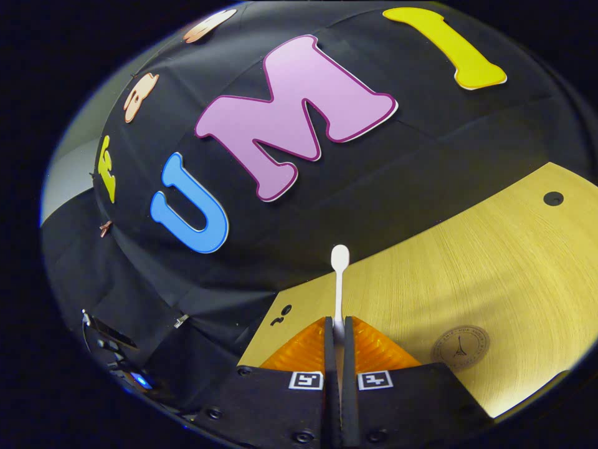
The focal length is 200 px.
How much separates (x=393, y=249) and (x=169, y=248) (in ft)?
2.569

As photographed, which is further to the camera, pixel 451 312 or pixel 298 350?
pixel 451 312

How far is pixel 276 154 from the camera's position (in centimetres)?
38.5

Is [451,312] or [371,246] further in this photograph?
[371,246]

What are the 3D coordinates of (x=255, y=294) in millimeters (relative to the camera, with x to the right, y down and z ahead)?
(-183, 315, 752)

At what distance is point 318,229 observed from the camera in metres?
0.494

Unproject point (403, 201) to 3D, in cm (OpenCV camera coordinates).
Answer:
(22.8, -5.9, 39.6)

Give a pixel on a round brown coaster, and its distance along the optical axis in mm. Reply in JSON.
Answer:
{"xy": [461, 347], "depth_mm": 157}

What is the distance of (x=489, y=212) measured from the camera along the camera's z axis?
0.294 metres

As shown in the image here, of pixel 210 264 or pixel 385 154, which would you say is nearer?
pixel 385 154

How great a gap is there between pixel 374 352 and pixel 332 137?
374mm

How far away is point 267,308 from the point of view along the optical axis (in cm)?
79.0

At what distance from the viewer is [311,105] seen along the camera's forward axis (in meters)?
0.312

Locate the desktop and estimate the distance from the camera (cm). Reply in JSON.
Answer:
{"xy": [491, 268], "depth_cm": 21.2}

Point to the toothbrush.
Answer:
(339, 287)

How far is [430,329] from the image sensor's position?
228 mm

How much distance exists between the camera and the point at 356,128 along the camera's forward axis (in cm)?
32.3

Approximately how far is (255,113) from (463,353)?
0.581 m

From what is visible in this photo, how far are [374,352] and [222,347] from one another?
1172mm

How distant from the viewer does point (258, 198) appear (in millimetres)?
462
